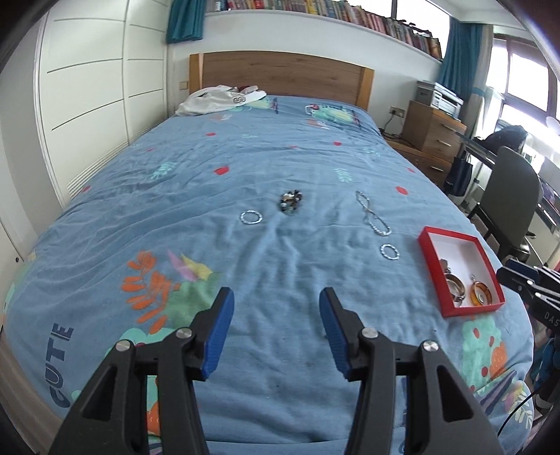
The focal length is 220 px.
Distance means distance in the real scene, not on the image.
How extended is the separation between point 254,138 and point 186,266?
627 mm

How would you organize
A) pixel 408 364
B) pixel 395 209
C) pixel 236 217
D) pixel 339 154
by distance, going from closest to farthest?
pixel 408 364 → pixel 236 217 → pixel 395 209 → pixel 339 154

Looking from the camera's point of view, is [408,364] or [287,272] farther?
[287,272]

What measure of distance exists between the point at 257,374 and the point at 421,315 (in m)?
0.265

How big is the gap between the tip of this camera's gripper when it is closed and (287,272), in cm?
19.8

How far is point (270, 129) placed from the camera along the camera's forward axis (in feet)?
2.947

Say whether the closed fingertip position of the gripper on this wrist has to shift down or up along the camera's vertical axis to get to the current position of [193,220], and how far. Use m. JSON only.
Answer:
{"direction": "up", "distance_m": 0.064}

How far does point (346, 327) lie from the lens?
79 mm

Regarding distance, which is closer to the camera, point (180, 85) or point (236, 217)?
point (236, 217)

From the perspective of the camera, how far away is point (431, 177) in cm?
157.2

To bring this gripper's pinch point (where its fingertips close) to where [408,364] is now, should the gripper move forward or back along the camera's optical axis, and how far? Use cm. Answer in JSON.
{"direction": "back", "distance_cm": 7.1}

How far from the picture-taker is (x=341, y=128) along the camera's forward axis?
1.121m

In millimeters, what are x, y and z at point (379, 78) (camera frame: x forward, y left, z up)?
(1372, -912, 1394)

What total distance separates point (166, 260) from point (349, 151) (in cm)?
77.4

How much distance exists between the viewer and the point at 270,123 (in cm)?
98.9

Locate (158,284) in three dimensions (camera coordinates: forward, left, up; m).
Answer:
(0.285, 0.181, -0.074)

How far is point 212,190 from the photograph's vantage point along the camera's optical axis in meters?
0.458

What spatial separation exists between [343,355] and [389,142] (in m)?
1.816

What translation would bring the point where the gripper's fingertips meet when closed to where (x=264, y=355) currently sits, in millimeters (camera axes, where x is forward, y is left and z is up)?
(103, 15, -112)

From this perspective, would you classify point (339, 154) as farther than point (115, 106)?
No

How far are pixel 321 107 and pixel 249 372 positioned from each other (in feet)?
4.921

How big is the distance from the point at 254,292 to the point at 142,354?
23.7 centimetres

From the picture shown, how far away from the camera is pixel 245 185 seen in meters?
0.479

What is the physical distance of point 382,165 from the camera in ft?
2.411

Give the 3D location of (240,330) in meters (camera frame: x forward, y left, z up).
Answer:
(0.255, 0.048, -0.121)

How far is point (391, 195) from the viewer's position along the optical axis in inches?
21.70

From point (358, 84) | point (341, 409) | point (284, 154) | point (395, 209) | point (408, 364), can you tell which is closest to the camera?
point (408, 364)
